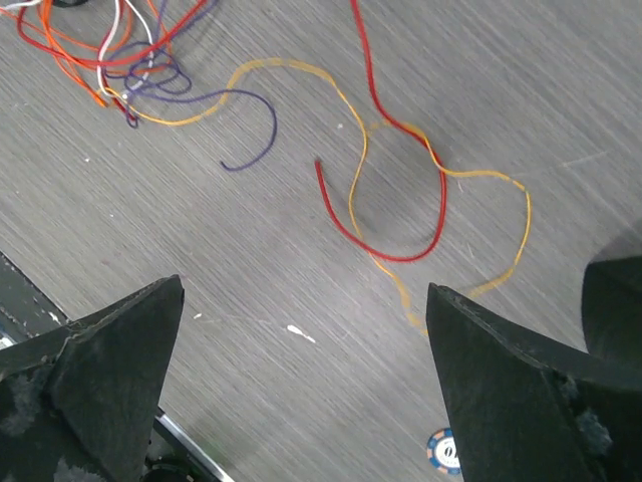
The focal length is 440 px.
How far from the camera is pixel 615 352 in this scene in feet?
0.927

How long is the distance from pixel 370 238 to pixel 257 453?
22.1cm

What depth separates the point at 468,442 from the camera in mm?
111

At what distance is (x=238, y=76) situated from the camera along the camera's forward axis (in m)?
0.322

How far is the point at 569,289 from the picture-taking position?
31.4 cm

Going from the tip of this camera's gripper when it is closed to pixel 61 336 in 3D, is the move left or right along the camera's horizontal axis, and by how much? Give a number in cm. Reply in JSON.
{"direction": "left", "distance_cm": 5.0}

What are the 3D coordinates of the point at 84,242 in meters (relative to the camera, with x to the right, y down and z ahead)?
(-0.206, 0.001, 0.371)

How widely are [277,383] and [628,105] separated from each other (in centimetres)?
32.7

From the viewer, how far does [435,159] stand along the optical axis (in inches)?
12.24

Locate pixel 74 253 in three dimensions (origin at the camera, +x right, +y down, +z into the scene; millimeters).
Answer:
(-217, 11, 375)

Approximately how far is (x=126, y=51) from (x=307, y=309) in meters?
0.247

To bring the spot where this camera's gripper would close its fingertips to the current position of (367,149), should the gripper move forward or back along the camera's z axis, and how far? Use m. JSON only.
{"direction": "forward", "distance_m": 0.168}

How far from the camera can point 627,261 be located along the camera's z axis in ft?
0.978

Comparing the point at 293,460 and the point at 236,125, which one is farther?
the point at 293,460

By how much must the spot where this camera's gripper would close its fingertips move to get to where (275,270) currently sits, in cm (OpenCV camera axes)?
(-3.0, 0.6, 19.8)

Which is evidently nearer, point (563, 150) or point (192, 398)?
point (563, 150)

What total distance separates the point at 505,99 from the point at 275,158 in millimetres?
166

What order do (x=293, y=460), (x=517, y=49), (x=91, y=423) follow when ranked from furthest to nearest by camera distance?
(x=293, y=460)
(x=517, y=49)
(x=91, y=423)

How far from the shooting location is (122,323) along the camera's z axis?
0.103 m

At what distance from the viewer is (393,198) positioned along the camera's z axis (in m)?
0.321

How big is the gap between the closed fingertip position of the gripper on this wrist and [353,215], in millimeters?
185

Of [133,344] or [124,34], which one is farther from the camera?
[124,34]

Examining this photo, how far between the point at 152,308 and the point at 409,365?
0.863ft

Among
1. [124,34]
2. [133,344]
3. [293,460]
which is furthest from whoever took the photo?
[293,460]

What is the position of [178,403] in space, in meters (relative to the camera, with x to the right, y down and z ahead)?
(-0.130, 0.147, 0.387)

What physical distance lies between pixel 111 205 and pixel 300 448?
0.264m

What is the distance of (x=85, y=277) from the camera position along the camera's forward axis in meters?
0.377
